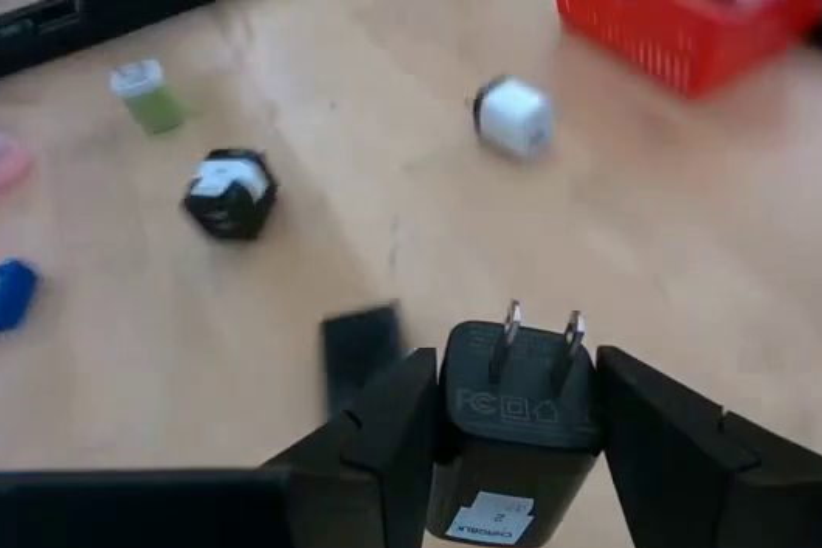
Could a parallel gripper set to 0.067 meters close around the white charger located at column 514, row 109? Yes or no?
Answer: Yes.
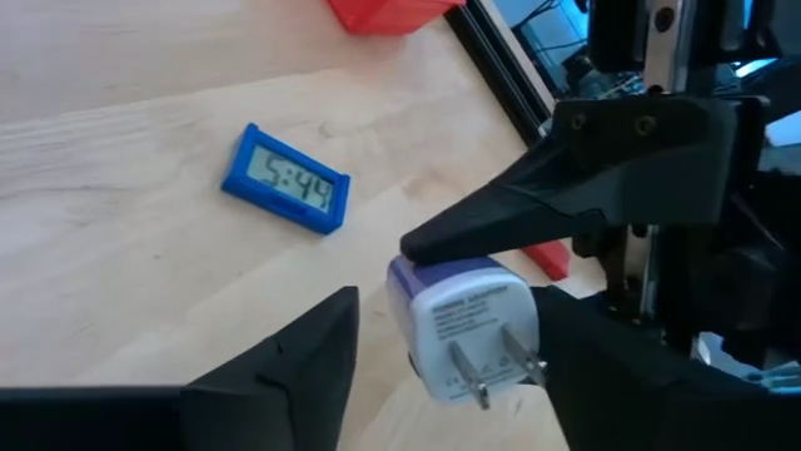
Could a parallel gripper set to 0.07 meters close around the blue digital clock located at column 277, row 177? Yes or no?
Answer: Yes.
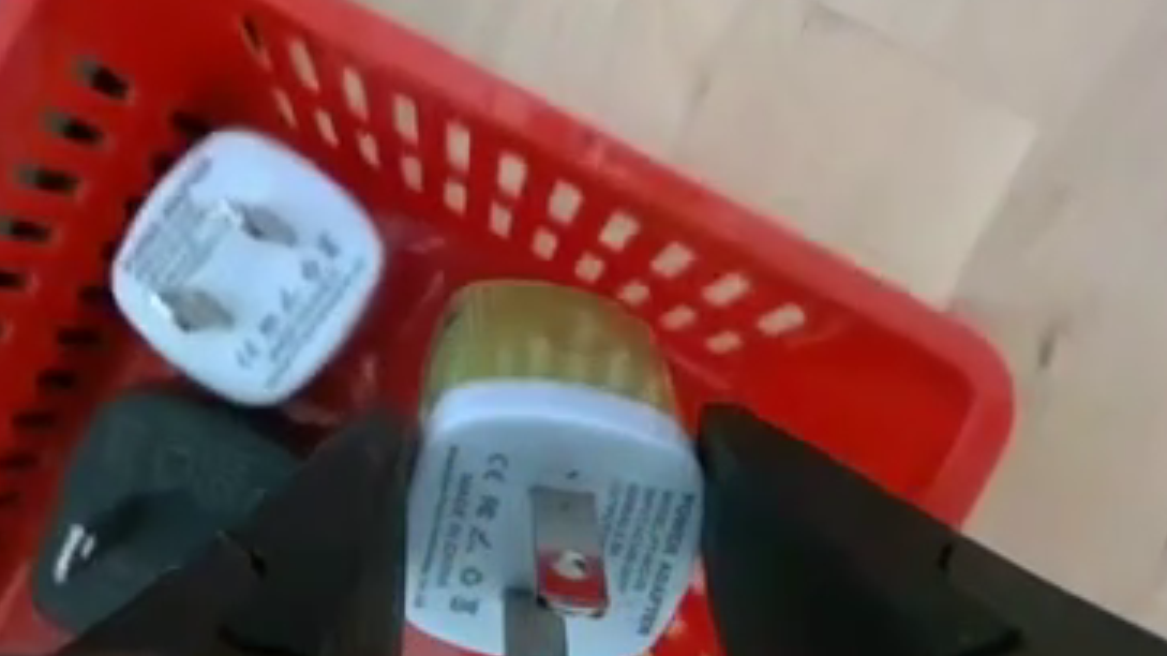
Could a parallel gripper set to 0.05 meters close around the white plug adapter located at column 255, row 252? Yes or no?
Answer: Yes.
